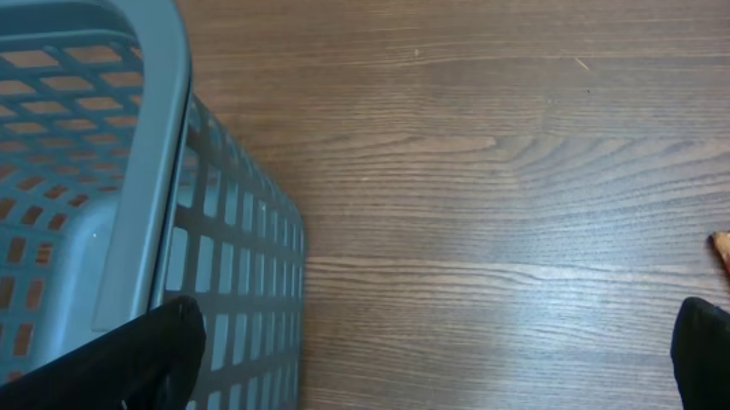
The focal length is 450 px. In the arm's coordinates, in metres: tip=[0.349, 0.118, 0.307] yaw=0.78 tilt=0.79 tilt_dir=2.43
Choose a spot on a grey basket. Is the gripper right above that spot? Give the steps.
Grey basket: pixel (145, 217)
Going straight down, the gripper lands at: (459, 320)
Gap right in the picture ≈ -0.099 m
Gap up in the picture ≈ 0.032 m
Picture right, in the arm's axes = (cos(yaw), sin(yaw)) = (cos(0.78), sin(0.78)) = (0.711, 0.703)
Picture up, in the arm's axes = (-sin(yaw), cos(yaw)) = (-0.703, 0.711)
Move = gap right × picture right + gap up × picture up = -0.099 × (0.711, 0.703) + 0.032 × (-0.703, 0.711) = (-0.093, -0.047) m
Goal = tip + move = (0.349, 0.118) + (-0.093, -0.047) = (0.256, 0.071) m
Length of the move = √((-0.093)² + (-0.047)²) = 0.104 m
Lined up (within 0.02 m)? 0.104 ≥ 0.02, so no
